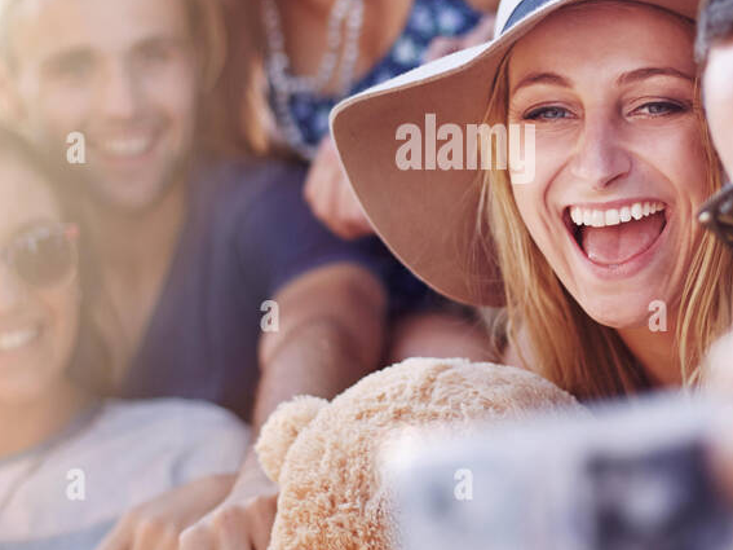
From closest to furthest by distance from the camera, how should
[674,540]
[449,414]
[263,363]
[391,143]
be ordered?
1. [674,540]
2. [449,414]
3. [391,143]
4. [263,363]

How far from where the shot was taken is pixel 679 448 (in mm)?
1117

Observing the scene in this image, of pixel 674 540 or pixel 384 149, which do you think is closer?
pixel 674 540

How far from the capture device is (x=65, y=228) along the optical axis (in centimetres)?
257

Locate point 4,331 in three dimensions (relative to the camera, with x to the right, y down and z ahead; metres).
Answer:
(-0.60, 0.09, 2.52)

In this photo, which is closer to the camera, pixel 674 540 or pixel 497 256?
pixel 674 540

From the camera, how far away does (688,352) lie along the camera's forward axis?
1863 millimetres

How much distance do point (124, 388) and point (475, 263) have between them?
2.60 feet

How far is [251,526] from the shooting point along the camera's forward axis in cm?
202

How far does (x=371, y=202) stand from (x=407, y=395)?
431 mm

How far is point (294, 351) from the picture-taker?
2.54 metres

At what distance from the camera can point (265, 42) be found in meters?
2.91

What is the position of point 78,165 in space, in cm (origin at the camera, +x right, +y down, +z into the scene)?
(-51, -19, 267)

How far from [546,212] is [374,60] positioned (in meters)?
1.03

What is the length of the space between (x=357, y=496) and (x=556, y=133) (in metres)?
0.51

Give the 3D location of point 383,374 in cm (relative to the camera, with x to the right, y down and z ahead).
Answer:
(2, 13, 191)

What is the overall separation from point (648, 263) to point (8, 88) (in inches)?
55.2

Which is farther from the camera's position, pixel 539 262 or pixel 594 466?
pixel 539 262

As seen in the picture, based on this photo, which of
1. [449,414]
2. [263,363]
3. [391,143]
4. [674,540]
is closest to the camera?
[674,540]

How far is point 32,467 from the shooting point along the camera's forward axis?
256cm

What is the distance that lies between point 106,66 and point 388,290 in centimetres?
64

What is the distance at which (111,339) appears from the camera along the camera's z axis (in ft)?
8.85

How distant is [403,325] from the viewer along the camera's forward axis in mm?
2652
